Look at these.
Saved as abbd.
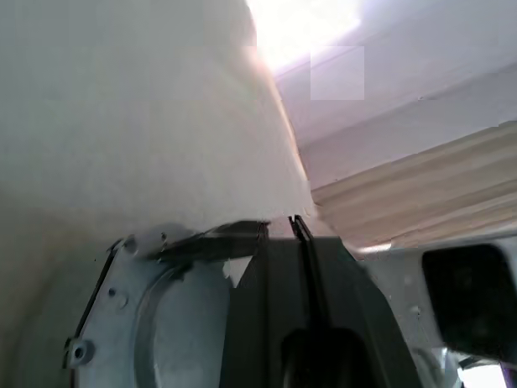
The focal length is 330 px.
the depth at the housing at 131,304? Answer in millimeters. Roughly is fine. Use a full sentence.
The z-distance from the camera to the housing at 131,304 is 112 mm.

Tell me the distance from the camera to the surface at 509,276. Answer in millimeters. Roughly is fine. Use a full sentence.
The surface at 509,276 is at a depth of 124 mm.

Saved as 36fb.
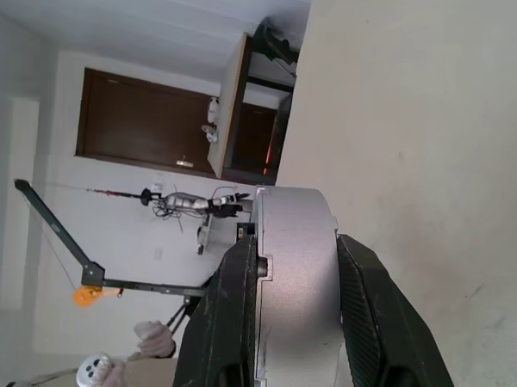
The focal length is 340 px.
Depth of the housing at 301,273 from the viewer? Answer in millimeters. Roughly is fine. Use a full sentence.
The housing at 301,273 appears at a camera distance of 90 mm.

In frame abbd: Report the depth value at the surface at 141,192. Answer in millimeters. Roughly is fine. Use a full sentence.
The depth of the surface at 141,192 is 184 mm.

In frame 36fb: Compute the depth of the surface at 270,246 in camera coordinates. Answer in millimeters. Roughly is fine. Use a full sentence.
From the lens, the surface at 270,246 is about 93 mm away.

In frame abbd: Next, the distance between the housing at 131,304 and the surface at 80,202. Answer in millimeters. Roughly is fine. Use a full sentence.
Measured in 3D, the distance from the housing at 131,304 to the surface at 80,202 is 57 mm.

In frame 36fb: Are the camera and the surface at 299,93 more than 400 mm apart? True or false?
True

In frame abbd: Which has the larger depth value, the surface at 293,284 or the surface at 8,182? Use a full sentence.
Of the two, the surface at 293,284 and the surface at 8,182, the farther is the surface at 8,182.

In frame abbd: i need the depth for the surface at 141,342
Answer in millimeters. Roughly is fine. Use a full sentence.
Along the camera's viewing axis, the surface at 141,342 is 111 mm out.

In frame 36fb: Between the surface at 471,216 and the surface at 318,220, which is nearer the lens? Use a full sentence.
Out of the surface at 318,220 and the surface at 471,216, closest to the camera is the surface at 318,220.

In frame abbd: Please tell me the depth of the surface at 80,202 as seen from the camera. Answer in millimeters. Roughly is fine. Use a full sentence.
The surface at 80,202 lies at roughly 141 mm from the camera.

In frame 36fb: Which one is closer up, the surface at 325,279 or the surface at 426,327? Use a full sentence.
Of the surface at 426,327 and the surface at 325,279, the one nearer the lens is the surface at 426,327.

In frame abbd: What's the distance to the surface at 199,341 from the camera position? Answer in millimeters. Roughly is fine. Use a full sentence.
The surface at 199,341 sits 137 mm from the camera.

